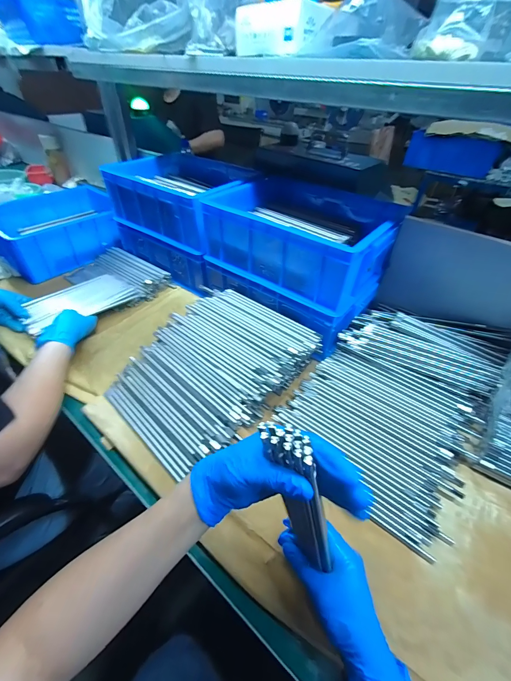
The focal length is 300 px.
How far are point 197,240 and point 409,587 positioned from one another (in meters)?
0.68

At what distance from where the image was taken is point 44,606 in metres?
0.26

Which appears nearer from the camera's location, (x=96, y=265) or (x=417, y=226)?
(x=417, y=226)

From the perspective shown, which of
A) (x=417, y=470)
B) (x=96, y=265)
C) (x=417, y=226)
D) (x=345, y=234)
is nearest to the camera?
(x=417, y=470)

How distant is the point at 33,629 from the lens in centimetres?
25.1

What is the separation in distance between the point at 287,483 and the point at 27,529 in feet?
2.00

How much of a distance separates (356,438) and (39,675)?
16.79 inches

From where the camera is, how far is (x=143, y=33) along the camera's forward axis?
681mm

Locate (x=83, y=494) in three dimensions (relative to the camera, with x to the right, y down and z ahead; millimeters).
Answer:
(-371, 332, 644)

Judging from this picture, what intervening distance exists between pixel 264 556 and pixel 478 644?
232 mm

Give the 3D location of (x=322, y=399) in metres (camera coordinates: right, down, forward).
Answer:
(0.118, 0.104, 0.521)

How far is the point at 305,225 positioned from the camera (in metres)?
0.68

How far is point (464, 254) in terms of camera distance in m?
0.65

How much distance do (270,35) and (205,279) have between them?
1.459 ft

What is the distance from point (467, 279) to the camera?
65.7cm

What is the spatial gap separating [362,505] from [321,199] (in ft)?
2.10

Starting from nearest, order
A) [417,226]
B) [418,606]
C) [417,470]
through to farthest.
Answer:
[418,606] < [417,470] < [417,226]

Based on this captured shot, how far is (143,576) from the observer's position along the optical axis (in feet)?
0.92

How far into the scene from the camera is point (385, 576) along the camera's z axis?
0.35 m

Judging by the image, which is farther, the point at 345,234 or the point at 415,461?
the point at 345,234

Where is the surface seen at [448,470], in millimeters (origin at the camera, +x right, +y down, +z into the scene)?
(280, 190, 435)

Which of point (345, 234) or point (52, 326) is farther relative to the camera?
point (345, 234)

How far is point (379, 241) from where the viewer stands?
0.50m
